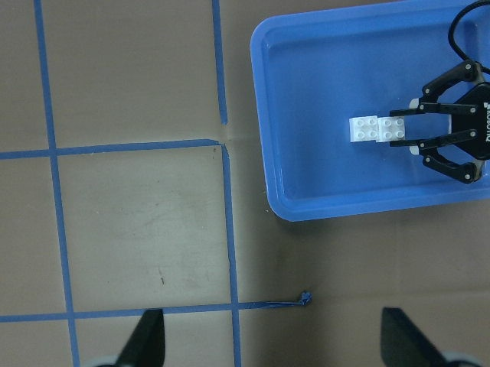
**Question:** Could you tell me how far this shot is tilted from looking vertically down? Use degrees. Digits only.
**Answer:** 5

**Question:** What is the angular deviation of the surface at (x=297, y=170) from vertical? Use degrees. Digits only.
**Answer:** 89

